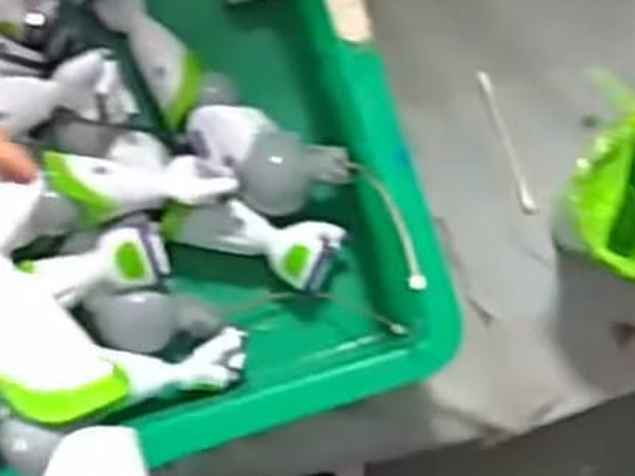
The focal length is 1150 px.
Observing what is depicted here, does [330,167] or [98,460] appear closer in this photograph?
[98,460]

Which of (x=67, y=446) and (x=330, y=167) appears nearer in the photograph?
(x=67, y=446)

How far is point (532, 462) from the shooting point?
127.8 centimetres

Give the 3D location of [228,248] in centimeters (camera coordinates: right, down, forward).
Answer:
(-4.0, 0.5, 52.3)

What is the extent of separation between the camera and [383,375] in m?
0.481

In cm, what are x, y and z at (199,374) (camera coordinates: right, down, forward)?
(-5.2, 6.1, 51.8)

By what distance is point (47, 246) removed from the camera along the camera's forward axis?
1.666ft

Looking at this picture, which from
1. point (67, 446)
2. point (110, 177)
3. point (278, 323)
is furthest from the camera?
point (278, 323)

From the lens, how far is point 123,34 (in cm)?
53.9

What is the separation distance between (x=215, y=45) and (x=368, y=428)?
0.656ft

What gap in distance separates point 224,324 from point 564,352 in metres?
0.172

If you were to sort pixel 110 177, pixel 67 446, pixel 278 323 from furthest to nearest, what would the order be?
pixel 278 323 → pixel 110 177 → pixel 67 446

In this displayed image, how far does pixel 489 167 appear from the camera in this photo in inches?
22.42

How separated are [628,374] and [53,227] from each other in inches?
11.40

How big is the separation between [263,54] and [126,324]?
5.79 inches

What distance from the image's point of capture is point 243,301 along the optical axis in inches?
21.45

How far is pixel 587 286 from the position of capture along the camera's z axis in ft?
1.892

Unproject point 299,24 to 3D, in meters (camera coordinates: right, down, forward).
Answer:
(-0.008, -0.102, 0.557)

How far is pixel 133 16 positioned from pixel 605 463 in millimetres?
919

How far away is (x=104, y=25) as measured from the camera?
537 millimetres

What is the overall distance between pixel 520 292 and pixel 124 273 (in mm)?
197

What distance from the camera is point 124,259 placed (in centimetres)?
50.2
